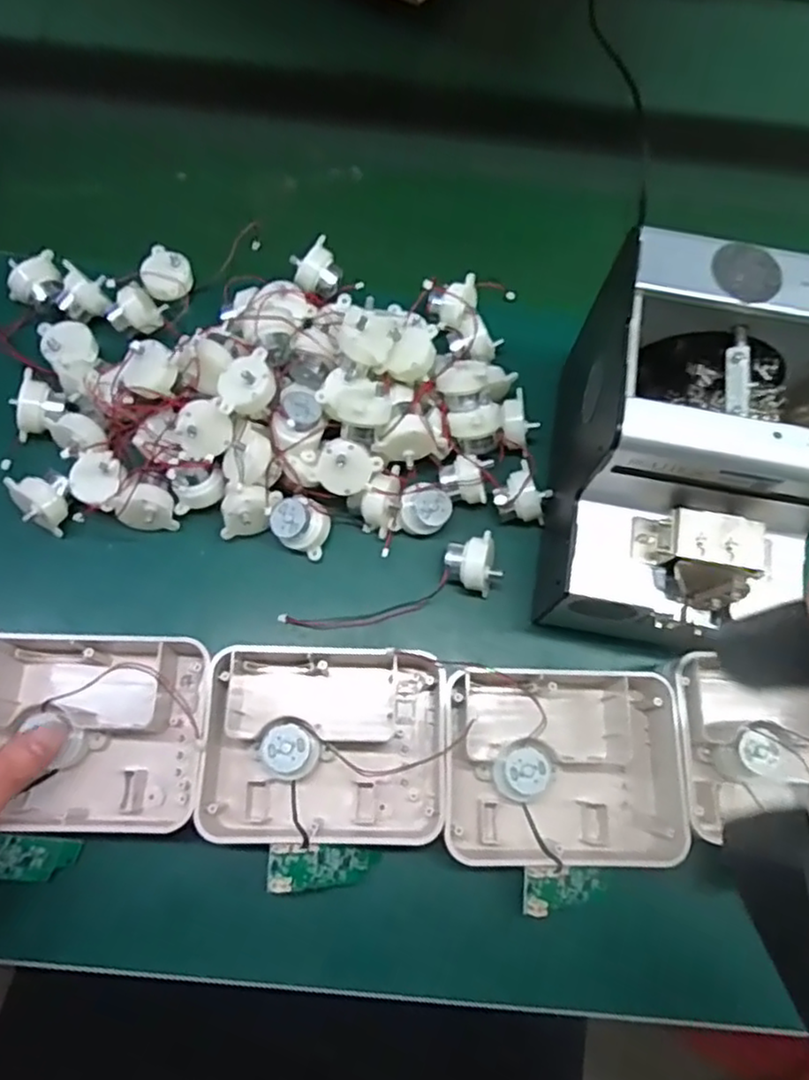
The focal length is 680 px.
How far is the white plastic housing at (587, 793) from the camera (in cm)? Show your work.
Edge pixels: (445, 771), (684, 771)
True size ≈ 13.3 cm
Apparent size = 684 - 445 = 239 px
Distance = focal length × true size / apparent size = 680 × 13.3 / 239 = 37.8 cm
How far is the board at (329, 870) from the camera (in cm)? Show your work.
Edge pixels: (267, 859), (375, 859)
True size ≈ 5.7 cm
Apparent size = 375 - 267 = 108 px
Distance = focal length × true size / apparent size = 680 × 5.7 / 108 = 35.9 cm
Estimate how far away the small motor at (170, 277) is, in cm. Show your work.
Edge pixels: (161, 245), (161, 302)
True size ≈ 4.0 cm
Apparent size = 302 - 245 = 57 px
Distance = focal length × true size / apparent size = 680 × 4.0 / 57 = 47.7 cm
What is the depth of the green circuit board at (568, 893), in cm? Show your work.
Edge pixels: (522, 889), (605, 888)
True size ≈ 4.4 cm
Apparent size = √((605 - 522)² + (889 - 888)²) = 83 px
Distance = focal length × true size / apparent size = 680 × 4.4 / 83 = 36.0 cm
